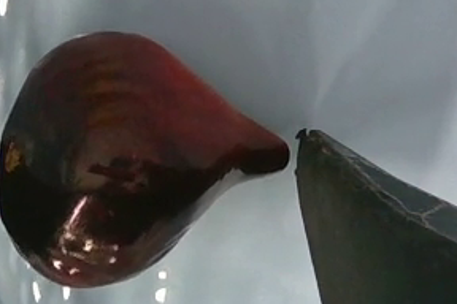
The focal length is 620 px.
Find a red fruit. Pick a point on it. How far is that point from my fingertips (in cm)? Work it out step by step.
Where the fingertips would meet: pixel (144, 138), depth ≈ 14.9 cm
Red fruit: pixel (122, 146), depth ≈ 12.0 cm
Forward = object depth − fingertip depth = 12.0 − 14.9 = -2.9 cm
Right of the fingertips ≈ -0.4 cm
Down from the fingertips ≈ -0.2 cm
Total distance = √(forward² + right² + down²) = √((-2.9)² + (-0.4)² + (-0.2)²) = 2.9 cm
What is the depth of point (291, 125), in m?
0.149
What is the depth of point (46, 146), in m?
0.123
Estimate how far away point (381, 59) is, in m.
0.139
